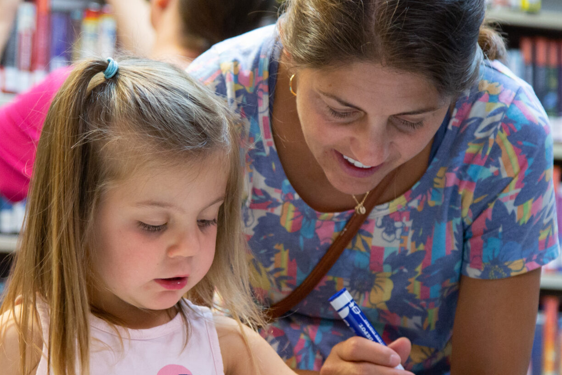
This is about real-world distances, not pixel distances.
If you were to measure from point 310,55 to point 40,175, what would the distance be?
31cm

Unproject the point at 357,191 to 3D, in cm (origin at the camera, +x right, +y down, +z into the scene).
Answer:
(8, 0, 123)

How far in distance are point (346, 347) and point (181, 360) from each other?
0.64 ft

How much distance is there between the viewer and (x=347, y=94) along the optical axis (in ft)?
3.74

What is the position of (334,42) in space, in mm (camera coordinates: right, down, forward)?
(54, -147, 1135)

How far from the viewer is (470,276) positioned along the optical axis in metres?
1.32

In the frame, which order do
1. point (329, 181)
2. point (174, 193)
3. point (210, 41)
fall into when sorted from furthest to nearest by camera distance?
point (210, 41), point (329, 181), point (174, 193)

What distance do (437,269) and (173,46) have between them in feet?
3.24

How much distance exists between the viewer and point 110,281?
108 cm

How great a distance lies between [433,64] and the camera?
113cm

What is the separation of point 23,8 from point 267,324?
198 cm

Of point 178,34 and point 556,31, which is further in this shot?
point 556,31

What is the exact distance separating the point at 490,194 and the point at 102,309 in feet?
1.56

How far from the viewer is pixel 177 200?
1.07m

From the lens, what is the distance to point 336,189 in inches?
51.8

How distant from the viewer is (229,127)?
3.81 feet

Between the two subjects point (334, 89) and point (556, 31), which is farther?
point (556, 31)

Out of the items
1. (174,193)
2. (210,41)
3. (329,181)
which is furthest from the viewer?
(210,41)

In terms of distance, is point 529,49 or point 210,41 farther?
point 529,49

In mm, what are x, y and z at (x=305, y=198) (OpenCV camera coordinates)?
(29, 14, 1315)

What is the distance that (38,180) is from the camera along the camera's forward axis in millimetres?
1125

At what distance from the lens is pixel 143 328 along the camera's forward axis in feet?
3.64

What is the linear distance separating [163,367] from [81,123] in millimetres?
263
